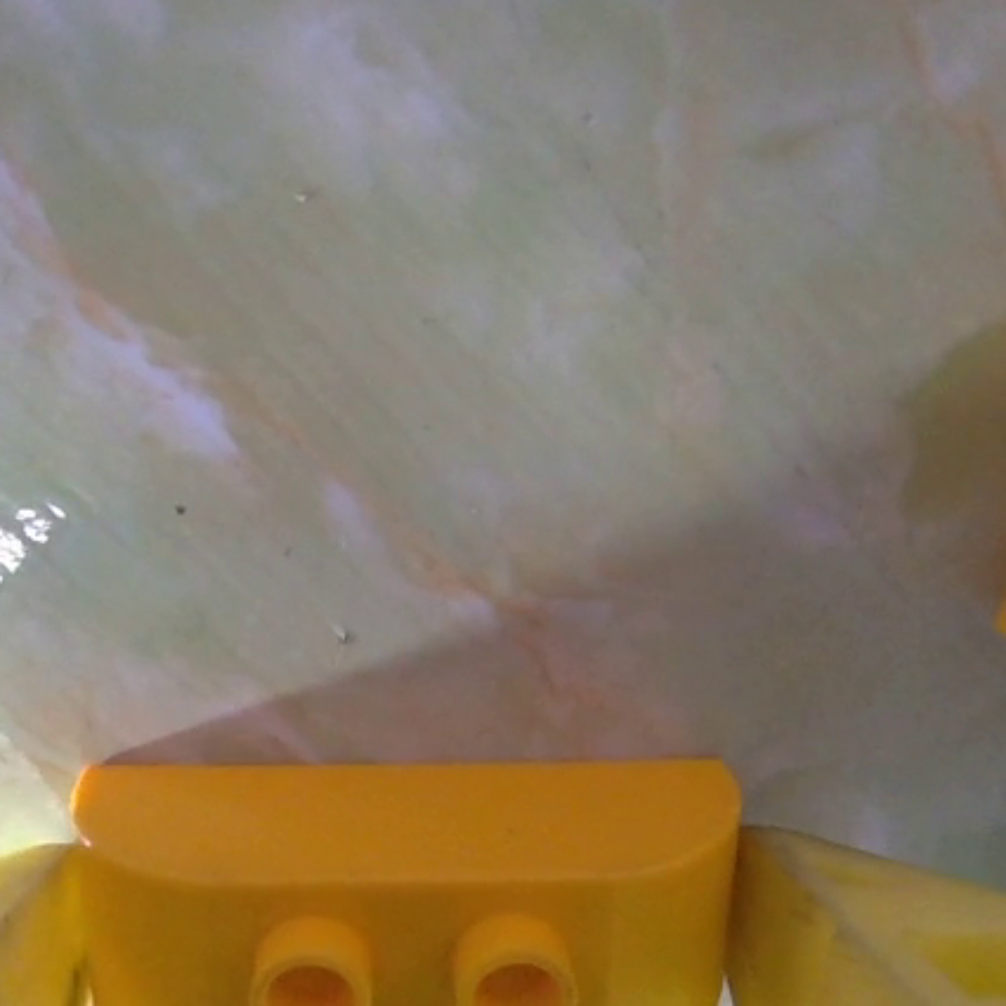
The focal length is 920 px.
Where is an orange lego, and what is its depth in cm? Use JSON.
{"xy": [305, 926], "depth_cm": 7.5}
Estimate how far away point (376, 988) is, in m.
0.077
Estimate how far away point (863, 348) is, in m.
0.081
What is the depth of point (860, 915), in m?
0.070
